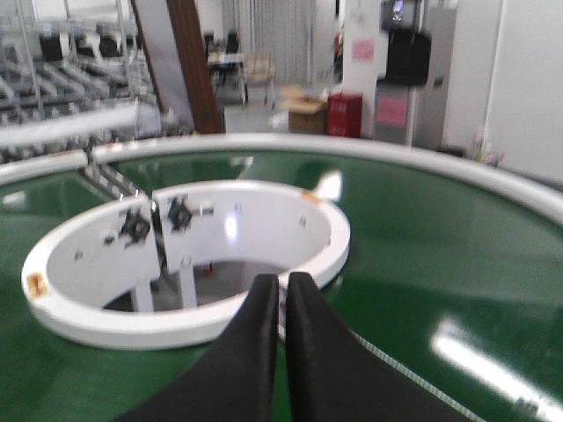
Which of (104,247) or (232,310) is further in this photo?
(104,247)

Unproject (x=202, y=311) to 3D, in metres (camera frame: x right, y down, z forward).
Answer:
(-0.117, 0.170, 0.656)

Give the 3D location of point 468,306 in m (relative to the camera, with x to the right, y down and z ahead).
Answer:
(0.309, 0.178, 0.724)

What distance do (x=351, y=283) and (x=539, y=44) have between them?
2898 mm

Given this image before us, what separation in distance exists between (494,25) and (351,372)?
11.720ft

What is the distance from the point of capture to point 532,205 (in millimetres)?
1073

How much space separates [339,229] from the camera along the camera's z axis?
2.960ft

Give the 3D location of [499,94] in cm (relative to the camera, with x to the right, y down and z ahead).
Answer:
(158.6, -75.6, 319.7)

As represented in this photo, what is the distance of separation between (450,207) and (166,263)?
29.47 inches

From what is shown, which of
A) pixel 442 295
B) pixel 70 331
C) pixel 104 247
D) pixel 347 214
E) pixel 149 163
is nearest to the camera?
pixel 70 331

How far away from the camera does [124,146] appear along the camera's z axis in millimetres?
1563

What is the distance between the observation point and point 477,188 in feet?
4.003

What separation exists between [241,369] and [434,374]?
1.955ft

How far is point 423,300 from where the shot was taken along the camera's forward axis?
74.3 centimetres

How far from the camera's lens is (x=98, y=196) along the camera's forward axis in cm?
121.2

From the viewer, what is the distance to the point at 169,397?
65 mm

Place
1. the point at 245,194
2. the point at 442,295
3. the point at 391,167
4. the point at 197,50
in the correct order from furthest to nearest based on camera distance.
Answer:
the point at 197,50, the point at 391,167, the point at 245,194, the point at 442,295

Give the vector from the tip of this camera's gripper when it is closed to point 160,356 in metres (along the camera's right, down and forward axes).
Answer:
(-0.171, 0.195, 0.503)

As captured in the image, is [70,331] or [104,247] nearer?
[70,331]

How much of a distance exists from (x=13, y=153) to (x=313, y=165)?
1.242 meters

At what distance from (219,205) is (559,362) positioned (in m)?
0.809

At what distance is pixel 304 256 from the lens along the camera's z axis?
3.555 ft

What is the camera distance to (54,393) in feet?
1.868

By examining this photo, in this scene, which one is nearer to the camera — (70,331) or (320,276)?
(70,331)

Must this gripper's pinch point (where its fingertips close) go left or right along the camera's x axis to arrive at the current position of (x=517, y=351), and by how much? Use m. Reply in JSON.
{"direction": "right", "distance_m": 0.336}

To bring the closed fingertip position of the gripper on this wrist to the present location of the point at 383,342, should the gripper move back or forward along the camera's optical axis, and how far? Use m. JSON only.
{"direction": "forward", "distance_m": 0.531}

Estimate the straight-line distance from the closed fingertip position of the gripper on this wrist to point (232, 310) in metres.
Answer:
0.559
